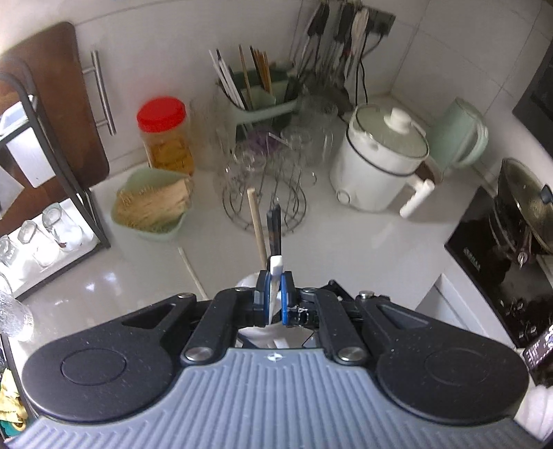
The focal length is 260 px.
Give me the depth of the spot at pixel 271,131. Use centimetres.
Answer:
44 cm
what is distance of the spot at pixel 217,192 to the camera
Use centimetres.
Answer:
52 cm
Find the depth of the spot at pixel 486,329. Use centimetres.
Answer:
43 cm
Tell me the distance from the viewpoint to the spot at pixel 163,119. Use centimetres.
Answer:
39 cm
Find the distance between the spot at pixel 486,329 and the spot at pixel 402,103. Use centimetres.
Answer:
92 cm
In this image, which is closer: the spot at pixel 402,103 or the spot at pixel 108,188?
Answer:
the spot at pixel 108,188
